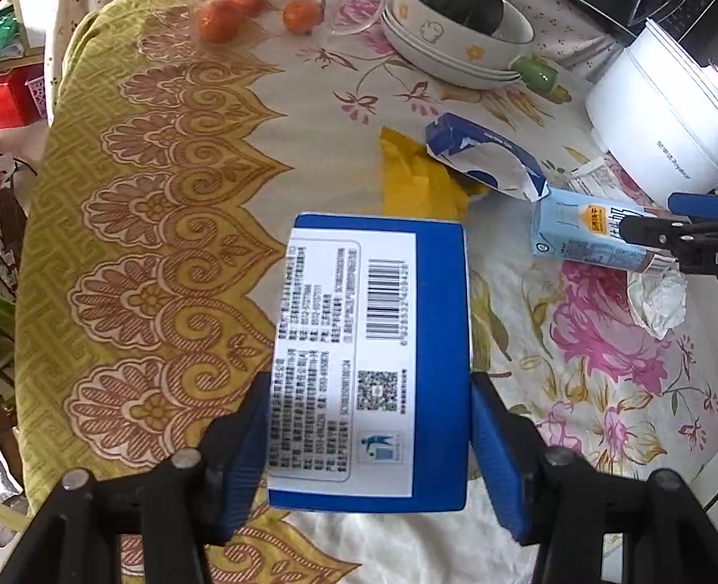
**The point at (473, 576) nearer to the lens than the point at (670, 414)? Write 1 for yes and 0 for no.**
1

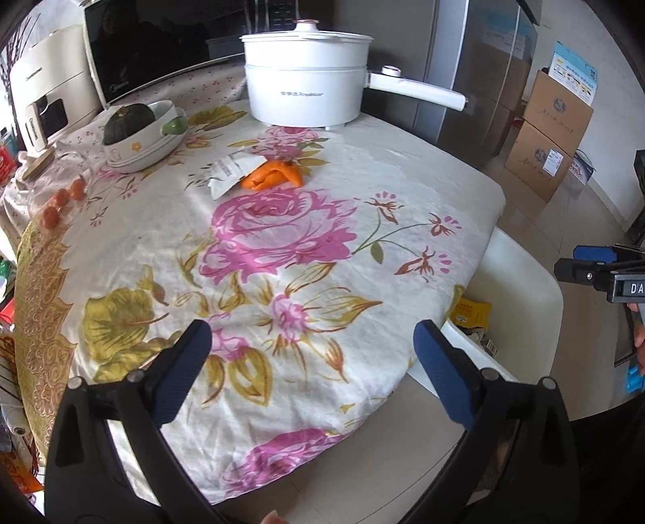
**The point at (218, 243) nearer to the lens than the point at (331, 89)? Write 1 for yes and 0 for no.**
1

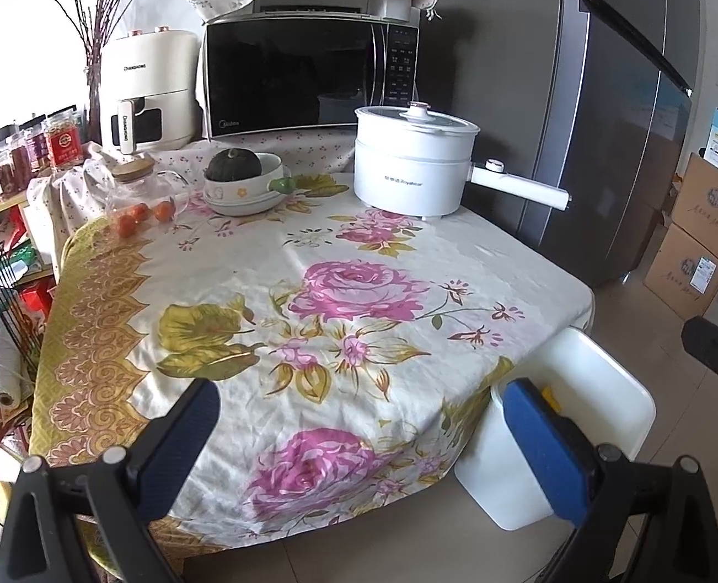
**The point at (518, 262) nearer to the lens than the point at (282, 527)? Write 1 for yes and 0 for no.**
0

